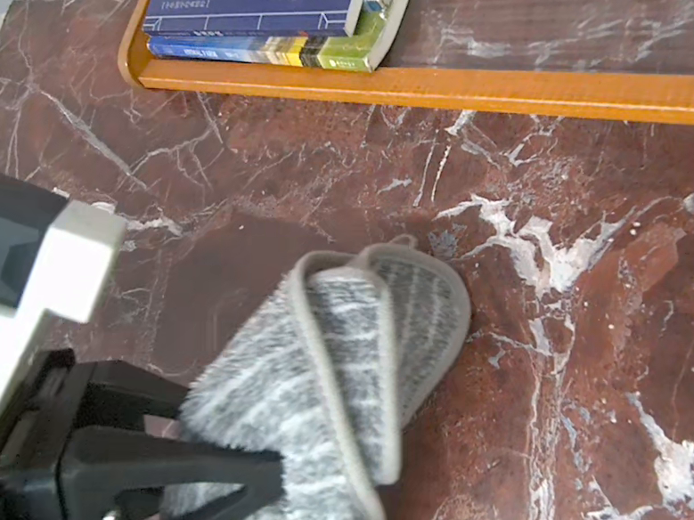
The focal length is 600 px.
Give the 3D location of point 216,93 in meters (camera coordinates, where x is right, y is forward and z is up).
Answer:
(-0.092, 0.455, 0.114)

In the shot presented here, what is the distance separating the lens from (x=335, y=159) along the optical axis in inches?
14.69

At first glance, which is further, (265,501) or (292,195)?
(292,195)

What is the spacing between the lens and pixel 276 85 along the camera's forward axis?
0.382 m

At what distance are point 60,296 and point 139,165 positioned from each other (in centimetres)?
29.5

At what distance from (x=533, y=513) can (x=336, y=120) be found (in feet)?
0.787

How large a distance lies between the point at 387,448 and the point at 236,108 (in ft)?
0.912

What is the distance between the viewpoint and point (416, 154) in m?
0.340

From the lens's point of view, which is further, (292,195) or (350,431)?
(292,195)

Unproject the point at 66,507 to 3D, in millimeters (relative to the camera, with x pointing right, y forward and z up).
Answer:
(-92, 223, -77)

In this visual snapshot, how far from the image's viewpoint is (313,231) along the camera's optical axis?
0.369 metres

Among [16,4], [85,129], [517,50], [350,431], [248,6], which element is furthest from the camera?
[16,4]

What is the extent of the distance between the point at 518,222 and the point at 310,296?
0.378 feet

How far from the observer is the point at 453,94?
0.308 metres

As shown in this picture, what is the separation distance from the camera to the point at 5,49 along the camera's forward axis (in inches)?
26.32

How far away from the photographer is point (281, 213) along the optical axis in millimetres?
388

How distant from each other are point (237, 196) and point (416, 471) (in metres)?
0.210

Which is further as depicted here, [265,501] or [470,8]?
[470,8]

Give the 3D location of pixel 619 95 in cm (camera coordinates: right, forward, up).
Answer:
(12.5, 25.6, 7.0)

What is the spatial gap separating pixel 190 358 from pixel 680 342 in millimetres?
288

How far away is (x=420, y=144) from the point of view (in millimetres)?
340

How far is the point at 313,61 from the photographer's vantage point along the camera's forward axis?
0.365 metres

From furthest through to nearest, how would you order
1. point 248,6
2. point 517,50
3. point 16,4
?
point 16,4, point 248,6, point 517,50
